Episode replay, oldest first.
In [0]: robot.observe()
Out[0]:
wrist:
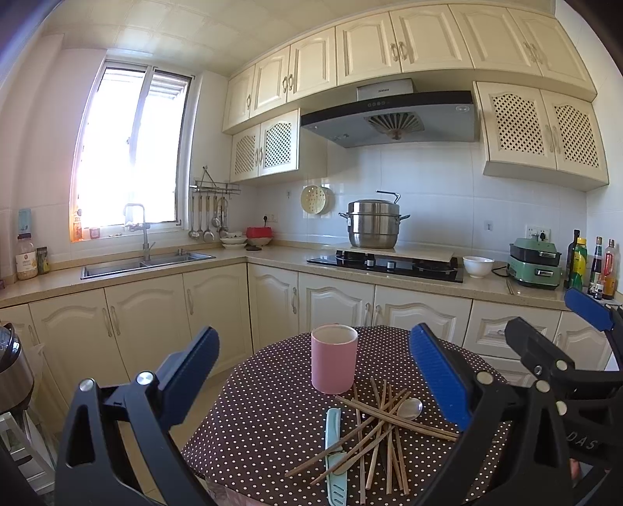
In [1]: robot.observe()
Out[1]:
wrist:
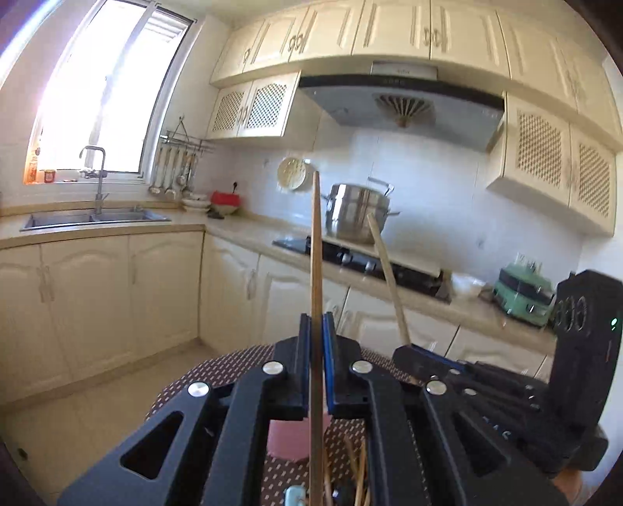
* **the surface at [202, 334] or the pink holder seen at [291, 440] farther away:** The surface at [202, 334].
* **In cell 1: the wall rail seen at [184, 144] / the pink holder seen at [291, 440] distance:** 177 cm.
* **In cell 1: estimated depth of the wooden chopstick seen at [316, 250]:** 16 cm.
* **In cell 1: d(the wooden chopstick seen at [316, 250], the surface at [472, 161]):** 132 cm.
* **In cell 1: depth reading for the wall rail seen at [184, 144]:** 136 cm.
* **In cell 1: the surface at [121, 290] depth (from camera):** 80 cm.
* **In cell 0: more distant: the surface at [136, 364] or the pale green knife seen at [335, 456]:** The surface at [136, 364].
